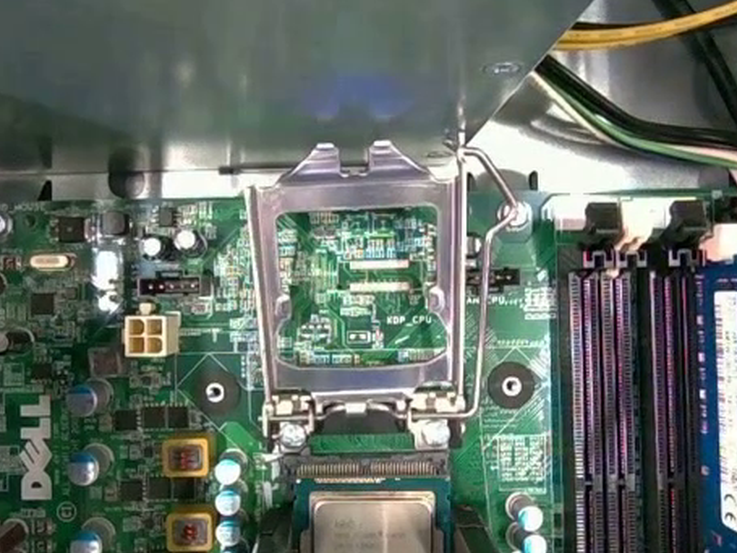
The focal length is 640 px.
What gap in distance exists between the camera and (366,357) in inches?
6.41

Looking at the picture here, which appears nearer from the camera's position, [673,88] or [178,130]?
[178,130]

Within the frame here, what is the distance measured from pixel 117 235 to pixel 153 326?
0.027m

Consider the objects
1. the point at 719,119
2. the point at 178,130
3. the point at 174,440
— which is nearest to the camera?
the point at 178,130

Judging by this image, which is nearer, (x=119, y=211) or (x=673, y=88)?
(x=119, y=211)

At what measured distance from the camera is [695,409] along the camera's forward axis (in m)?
0.159

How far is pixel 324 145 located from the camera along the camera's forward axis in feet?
0.444

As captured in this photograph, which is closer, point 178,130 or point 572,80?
point 178,130

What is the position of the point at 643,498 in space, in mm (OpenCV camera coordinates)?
(69, 56, 163)

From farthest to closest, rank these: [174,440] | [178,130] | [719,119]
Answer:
[719,119] → [174,440] → [178,130]

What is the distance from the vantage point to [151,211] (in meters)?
0.160

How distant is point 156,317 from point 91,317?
0.074ft

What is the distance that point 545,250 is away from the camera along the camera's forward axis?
16.6cm

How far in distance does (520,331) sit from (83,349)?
0.365 feet

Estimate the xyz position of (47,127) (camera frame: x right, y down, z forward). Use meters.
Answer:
(-0.064, -0.030, 0.124)

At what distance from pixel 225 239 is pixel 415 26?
9.2cm

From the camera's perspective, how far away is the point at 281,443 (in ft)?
0.524

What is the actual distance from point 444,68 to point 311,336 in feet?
0.274

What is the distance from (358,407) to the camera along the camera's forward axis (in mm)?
159

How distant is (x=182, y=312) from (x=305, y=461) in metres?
0.049

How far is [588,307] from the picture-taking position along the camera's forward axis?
162 millimetres

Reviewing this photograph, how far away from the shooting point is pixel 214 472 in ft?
0.514

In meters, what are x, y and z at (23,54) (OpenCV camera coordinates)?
(-0.048, -0.031, 0.087)
